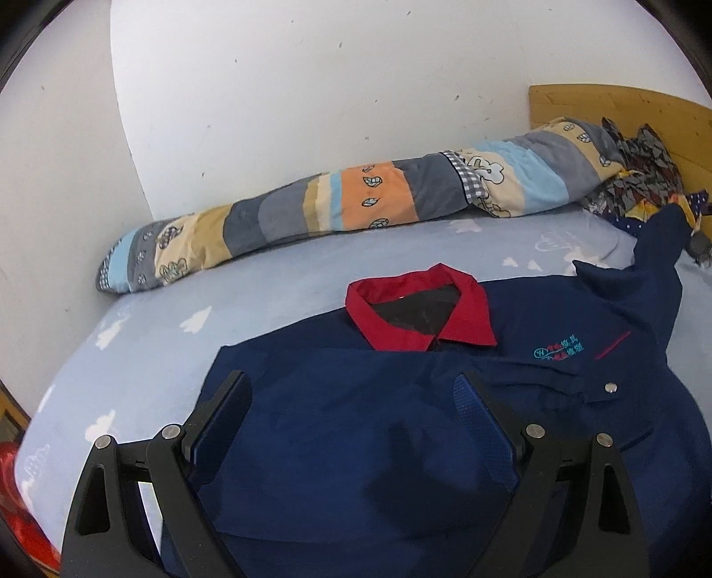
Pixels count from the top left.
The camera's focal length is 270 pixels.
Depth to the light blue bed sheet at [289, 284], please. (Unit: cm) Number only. 49.8
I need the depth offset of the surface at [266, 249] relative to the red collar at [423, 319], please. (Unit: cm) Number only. 35.8
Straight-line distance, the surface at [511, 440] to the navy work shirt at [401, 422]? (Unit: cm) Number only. 16.0
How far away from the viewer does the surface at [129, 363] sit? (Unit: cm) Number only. 39.5
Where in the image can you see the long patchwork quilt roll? [356, 208]
